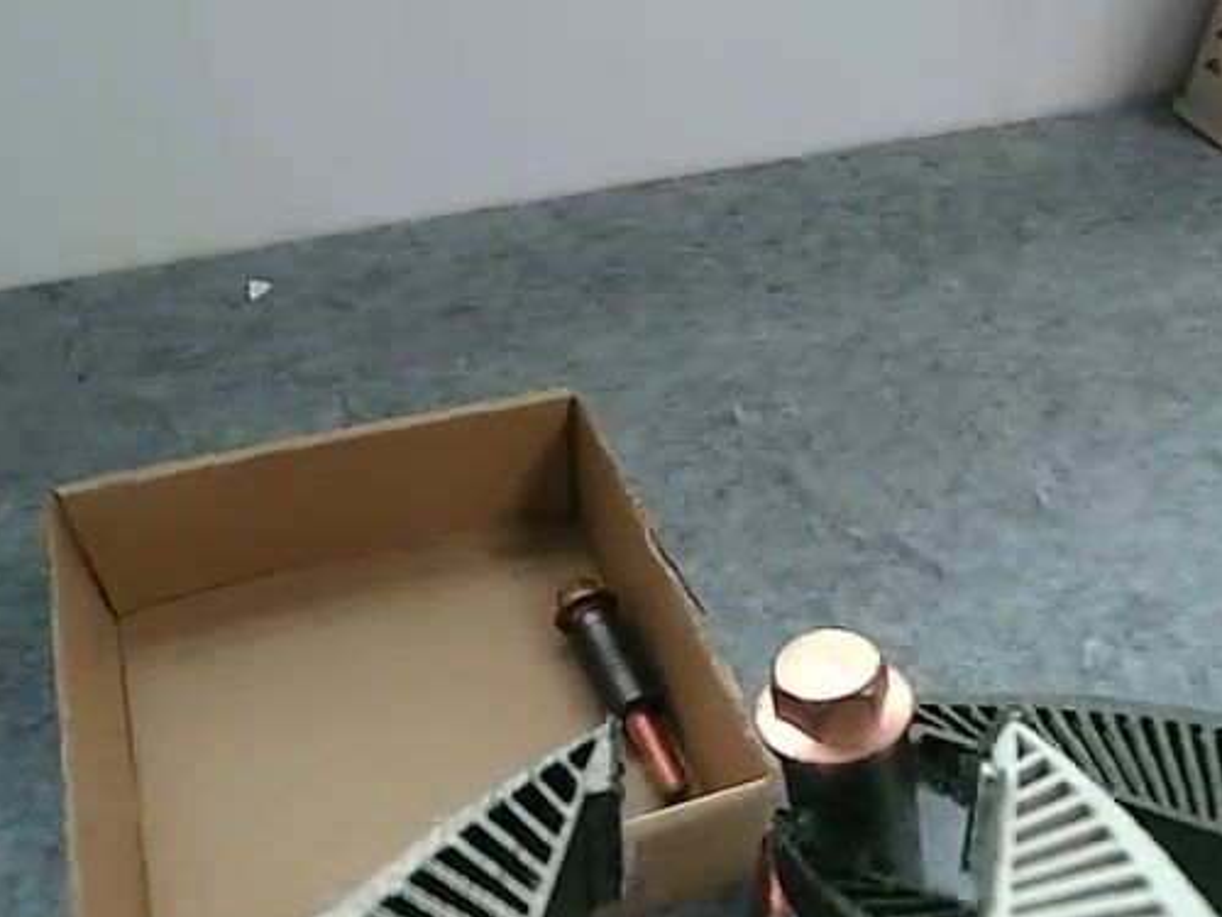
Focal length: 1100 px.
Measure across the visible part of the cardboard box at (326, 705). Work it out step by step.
Physical span ≈ 15.4 cm
Edge pixels: (65, 781), (690, 601)
Apparent span = √((690 - 65)² + (781 - 601)²) = 650 px
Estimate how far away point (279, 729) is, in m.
0.316
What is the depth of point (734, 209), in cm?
51.0
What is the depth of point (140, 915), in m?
0.269
